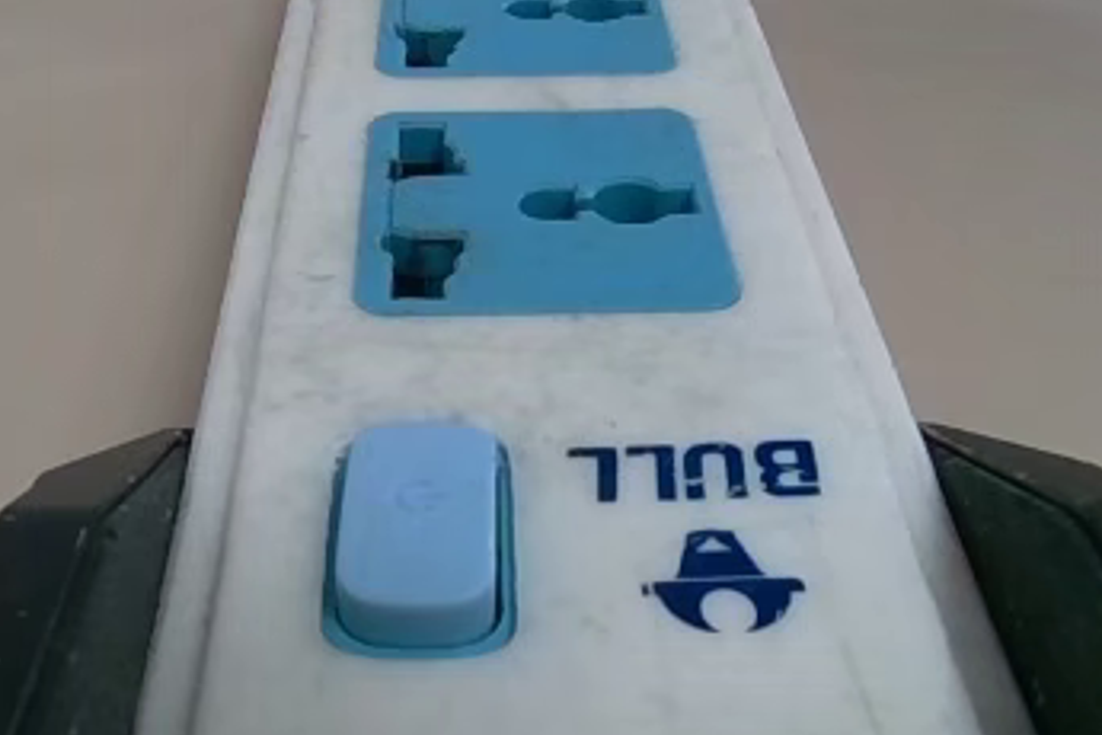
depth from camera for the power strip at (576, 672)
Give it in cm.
7.9 centimeters
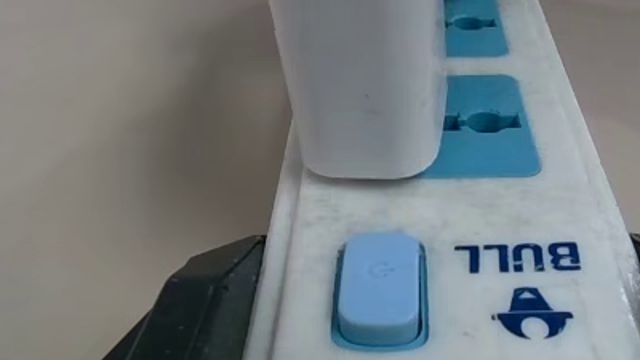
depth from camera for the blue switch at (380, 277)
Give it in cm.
8.7 centimeters
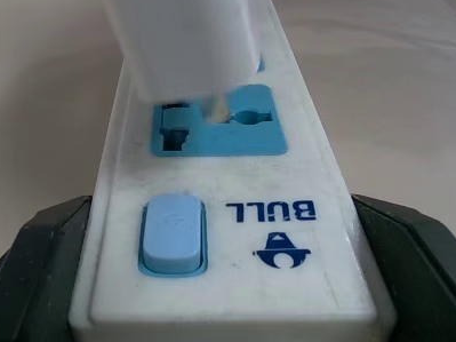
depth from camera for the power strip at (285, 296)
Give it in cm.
7.8 centimeters
